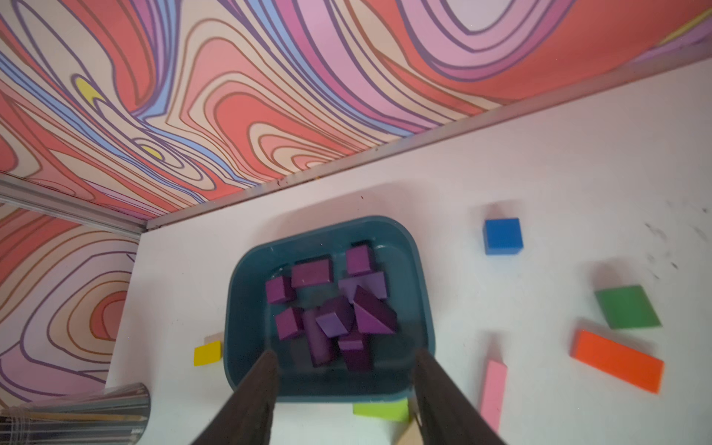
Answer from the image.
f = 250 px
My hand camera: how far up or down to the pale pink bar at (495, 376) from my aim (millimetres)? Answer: down: 126
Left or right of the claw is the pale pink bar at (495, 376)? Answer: right
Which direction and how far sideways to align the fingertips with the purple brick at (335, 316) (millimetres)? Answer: left: 12
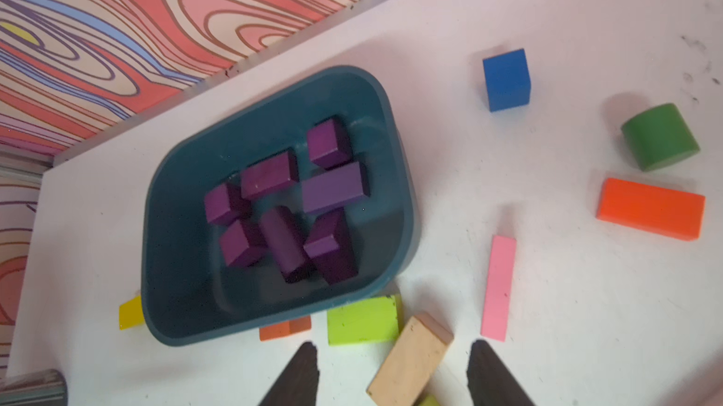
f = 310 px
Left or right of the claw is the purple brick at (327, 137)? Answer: left
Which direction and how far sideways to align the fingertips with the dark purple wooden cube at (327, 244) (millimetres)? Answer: left: 54
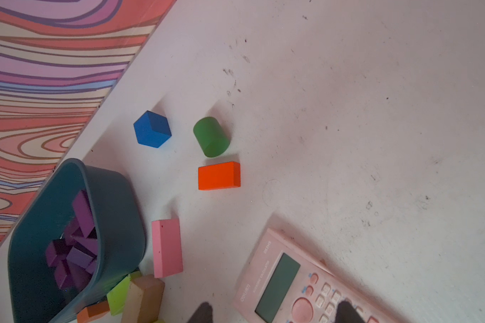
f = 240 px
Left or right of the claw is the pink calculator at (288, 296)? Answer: right
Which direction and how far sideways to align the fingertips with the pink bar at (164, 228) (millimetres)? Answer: left: 130
